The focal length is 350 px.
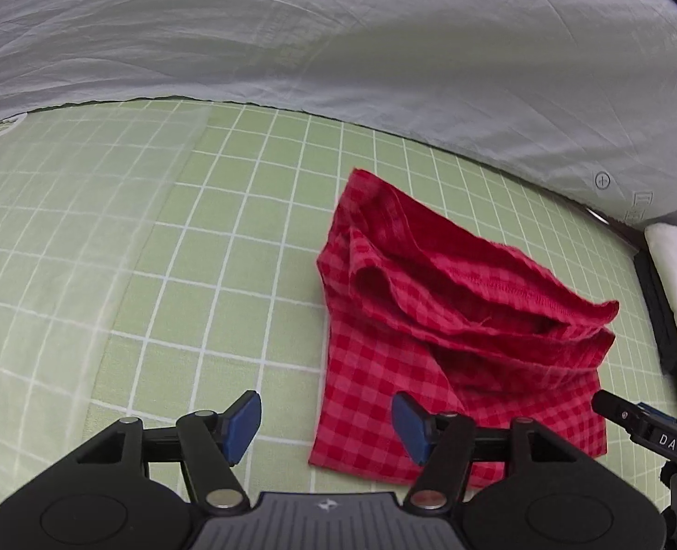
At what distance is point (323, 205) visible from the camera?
11.68 inches

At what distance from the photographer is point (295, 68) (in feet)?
1.14

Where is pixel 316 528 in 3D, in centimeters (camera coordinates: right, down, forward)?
(-0.3, 4.3, 4.7)

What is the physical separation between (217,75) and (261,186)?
7.36 inches

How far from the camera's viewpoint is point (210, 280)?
229 mm

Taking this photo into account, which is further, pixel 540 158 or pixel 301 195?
pixel 540 158

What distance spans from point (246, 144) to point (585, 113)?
0.43 metres

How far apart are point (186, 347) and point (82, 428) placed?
88 mm

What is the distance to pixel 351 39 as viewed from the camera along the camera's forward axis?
318mm

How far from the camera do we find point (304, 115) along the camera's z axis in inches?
14.64

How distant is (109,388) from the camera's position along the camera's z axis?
169mm

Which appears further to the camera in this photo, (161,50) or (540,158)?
(540,158)

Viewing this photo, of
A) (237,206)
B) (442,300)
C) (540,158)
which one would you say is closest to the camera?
(442,300)

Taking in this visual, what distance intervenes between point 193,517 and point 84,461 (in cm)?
3.8

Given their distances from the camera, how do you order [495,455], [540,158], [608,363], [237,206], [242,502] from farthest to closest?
[540,158], [608,363], [237,206], [495,455], [242,502]

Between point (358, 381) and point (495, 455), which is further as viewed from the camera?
point (358, 381)

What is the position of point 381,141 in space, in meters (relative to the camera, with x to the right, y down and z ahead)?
(0.051, -0.157, 0.383)

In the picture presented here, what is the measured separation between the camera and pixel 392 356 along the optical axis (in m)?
0.21

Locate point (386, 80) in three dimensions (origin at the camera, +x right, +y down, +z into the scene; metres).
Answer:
(0.057, -0.233, 0.362)

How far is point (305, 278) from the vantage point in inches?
9.90

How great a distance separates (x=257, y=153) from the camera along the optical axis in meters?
0.31

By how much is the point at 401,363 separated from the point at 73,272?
241 mm

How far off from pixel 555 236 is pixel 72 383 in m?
0.53
